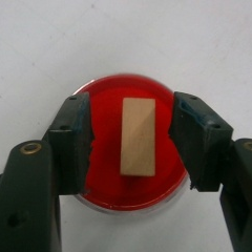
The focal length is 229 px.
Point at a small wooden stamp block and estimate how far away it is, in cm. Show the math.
Location: (139, 136)
Edges: (137, 98), (137, 175)
Apparent span = 175 - 98 = 77 px
Actual span ~ 3.6 cm
Depth = focal length * actual span / apparent span = 229 * 3.6 / 77 = 10.7 cm
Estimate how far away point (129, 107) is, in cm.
10.6
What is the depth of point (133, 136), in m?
0.103
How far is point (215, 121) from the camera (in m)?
0.078
